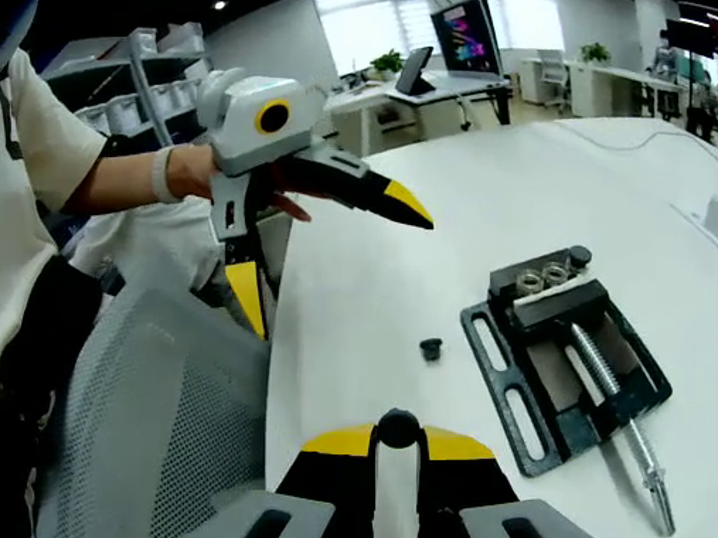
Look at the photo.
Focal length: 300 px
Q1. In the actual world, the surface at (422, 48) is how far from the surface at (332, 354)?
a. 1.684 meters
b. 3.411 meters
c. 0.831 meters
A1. c. 0.831 meters

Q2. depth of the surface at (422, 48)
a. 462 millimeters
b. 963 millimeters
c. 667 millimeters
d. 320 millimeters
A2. c. 667 millimeters

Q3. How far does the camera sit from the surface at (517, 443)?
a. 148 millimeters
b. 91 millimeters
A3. a. 148 millimeters

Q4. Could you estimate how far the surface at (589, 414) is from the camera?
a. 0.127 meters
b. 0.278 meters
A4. a. 0.127 meters

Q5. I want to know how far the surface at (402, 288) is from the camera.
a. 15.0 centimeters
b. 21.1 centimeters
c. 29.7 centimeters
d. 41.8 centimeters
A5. c. 29.7 centimeters

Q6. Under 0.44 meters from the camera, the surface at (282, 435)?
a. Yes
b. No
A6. a. Yes

